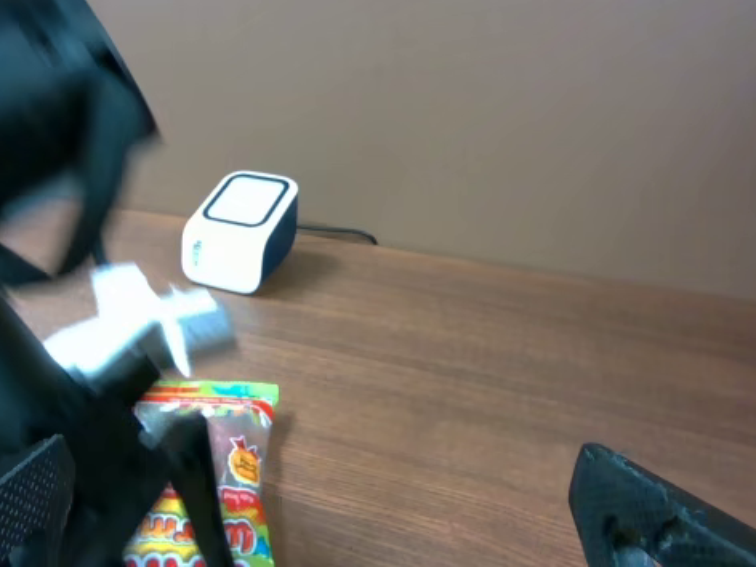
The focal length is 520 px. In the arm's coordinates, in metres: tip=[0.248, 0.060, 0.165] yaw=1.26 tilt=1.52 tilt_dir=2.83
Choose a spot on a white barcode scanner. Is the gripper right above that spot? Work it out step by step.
White barcode scanner: pixel (239, 229)
Spot straight below the gripper: below the picture
Error right in the picture ≈ -0.076 m
Error up in the picture ≈ 0.397 m
Picture right, in the arm's axes = (cos(yaw), sin(yaw)) = (cos(1.26), sin(1.26)) = (0.306, 0.952)
Picture up, in the arm's axes = (-sin(yaw), cos(yaw)) = (-0.952, 0.306)
Move = error right × picture right + error up × picture up = -0.076 × (0.306, 0.952) + 0.397 × (-0.952, 0.306) = (-0.401, 0.049) m
New position = tip + move = (0.248, 0.060) + (-0.401, 0.049) = (-0.153, 0.109) m
Distance to move = √((-0.401)² + 0.049²) = 0.404 m
Lined up (within 0.02 m)? 0.404 ≥ 0.02, so no
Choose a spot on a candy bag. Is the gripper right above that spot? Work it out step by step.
Candy bag: pixel (236, 404)
Spot straight below the gripper: below the picture
Error right in the picture ≈ -0.047 m
Error up in the picture ≈ 0.182 m
Picture right, in the arm's axes = (cos(yaw), sin(yaw)) = (cos(1.26), sin(1.26)) = (0.306, 0.952)
Picture up, in the arm's axes = (-sin(yaw), cos(yaw)) = (-0.952, 0.306)
Move = error right × picture right + error up × picture up = -0.047 × (0.306, 0.952) + 0.182 × (-0.952, 0.306) = (-0.188, 0.011) m
New position = tip + move = (0.248, 0.060) + (-0.188, 0.011) = (0.060, 0.071) m
Distance to move = √((-0.188)² + 0.011²) = 0.188 m
Lined up (within 0.02 m)? 0.188 ≥ 0.02, so no
